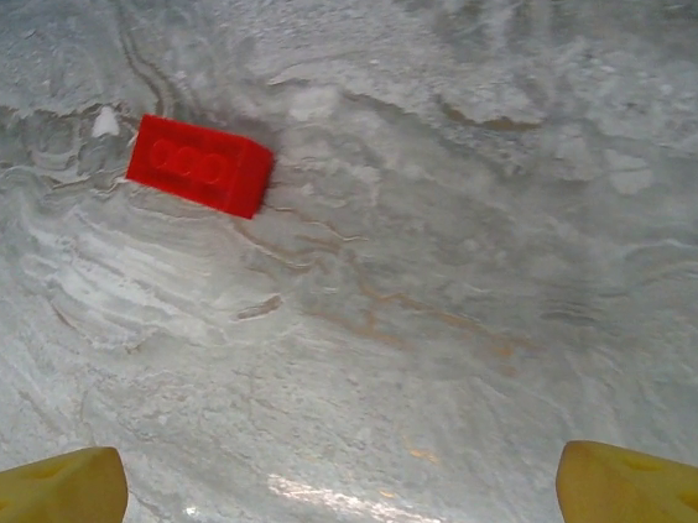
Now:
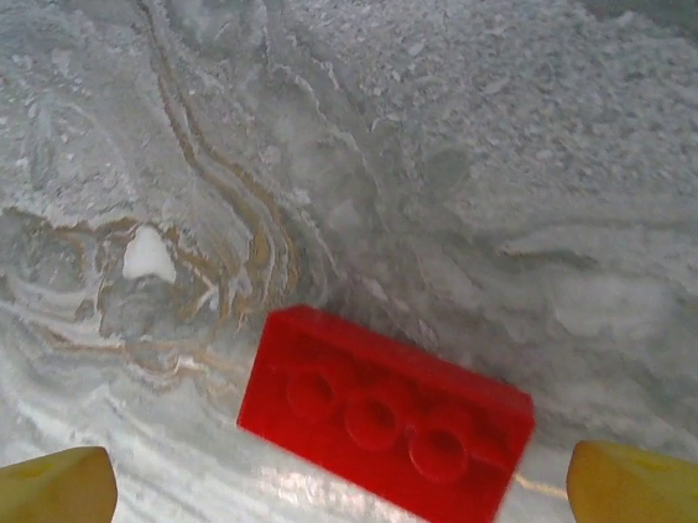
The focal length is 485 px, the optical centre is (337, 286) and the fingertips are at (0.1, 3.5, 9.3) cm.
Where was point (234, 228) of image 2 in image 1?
[148, 97]
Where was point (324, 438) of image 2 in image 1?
[165, 175]
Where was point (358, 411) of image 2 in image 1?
[179, 158]
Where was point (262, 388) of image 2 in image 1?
[138, 157]
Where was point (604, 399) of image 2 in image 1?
[311, 153]
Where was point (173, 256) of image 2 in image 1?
[118, 120]
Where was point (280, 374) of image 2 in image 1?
[146, 147]
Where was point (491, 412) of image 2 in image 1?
[235, 142]
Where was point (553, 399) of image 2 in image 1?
[289, 159]
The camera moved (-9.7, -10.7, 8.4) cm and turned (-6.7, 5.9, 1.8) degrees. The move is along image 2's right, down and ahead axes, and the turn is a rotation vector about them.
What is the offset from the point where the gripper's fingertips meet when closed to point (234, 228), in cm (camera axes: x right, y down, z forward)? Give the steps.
Same point in image 1: (148, 97)
Lens distortion: small
With the camera's turn undone = (148, 97) rotated by (6.7, -5.9, -1.8) degrees = (67, 24)
Disparity in y = 24 − 228 = -204 px
Pixels from centre = 24 − 286 = -262 px
Depth = (focal length × move down − pixels from centre × move ahead) / disparity = (485 × (-10.7) − (-262) × 8.4) / (-204) = (-5189.5 − (-2200.8)) / (-204) = -2988.7 / (-204) = 14.7 cm
Right of the camera = (x − centre x) × depth / focal length = (234 − 337) × 14.7 / 485 = -3.1 cm
Down from the camera = (y − centre y) × depth / focal length = (228 − 286) × 14.7 / 485 = -1.8 cm
From the fingertips = (right, down, depth) − fingertips = (-3.1, -1.8, 14.7) − (0.1, 3.5, 9.3) = (-3.2, -5.3, 5.4) cm
Between the fingers? no
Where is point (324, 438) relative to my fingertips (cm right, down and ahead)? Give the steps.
Same point in image 1: (165, 175)
Lens distortion: small
With the camera's turn undone = (165, 175) rotated by (6.7, -5.9, -1.8) degrees = (94, 114)
Disparity in y = 114 − 438 = -324 px
Pixels from centre = 114 − 286 = -172 px
Depth = (focal length × move down − pixels from centre × move ahead) / disparity = (485 × (-10.7) − (-172) × 8.4) / (-324) = (-5189.5 − (-1444.8)) / (-324) = -3744.7 / (-324) = 11.6 cm
Right of the camera = (x − centre x) × depth / focal length = (324 − 337) × 11.6 / 485 = -0.3 cm
Down from the camera = (y − centre y) × depth / focal length = (438 − 286) × 11.6 / 485 = 3.6 cm
From the fingertips = (right, down, depth) − fingertips = (-0.3, 3.6, 11.6) − (0.1, 3.5, 9.3) = (-0.4, 0.1, 2.3) cm
Between the fingers? no
